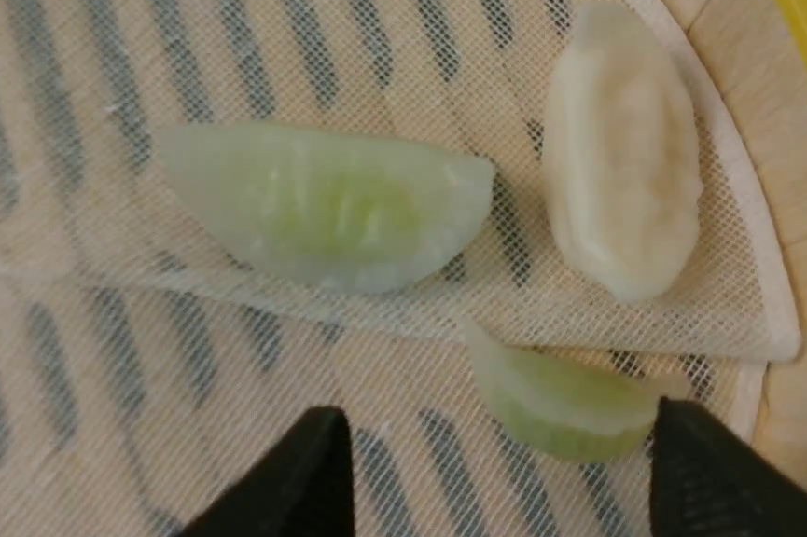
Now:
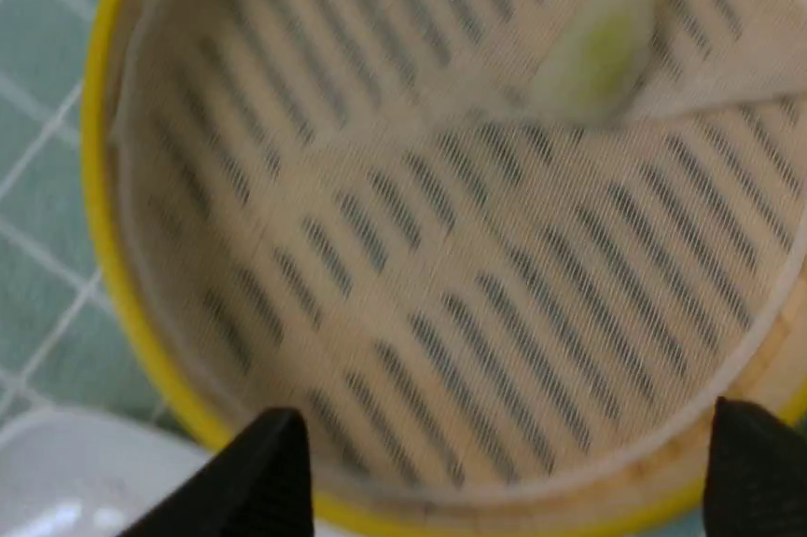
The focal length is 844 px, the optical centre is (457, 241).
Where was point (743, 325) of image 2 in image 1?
out of view
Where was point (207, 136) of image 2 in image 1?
out of view
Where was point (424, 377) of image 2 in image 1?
out of view
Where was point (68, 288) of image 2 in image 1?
out of view
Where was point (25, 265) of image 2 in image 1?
out of view
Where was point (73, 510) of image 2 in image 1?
out of view
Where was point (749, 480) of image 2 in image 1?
on the gripper
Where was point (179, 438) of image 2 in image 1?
out of view
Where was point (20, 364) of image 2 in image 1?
out of view
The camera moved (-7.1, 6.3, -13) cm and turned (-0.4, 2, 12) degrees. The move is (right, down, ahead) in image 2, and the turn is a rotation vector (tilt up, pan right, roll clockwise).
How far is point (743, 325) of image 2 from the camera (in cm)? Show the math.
In image 1: out of view, so can't triangulate
Depth by eye ≈ 30.1 cm
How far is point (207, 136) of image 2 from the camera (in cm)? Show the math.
In image 1: out of view, so can't triangulate
Depth by eye ≈ 30.1 cm
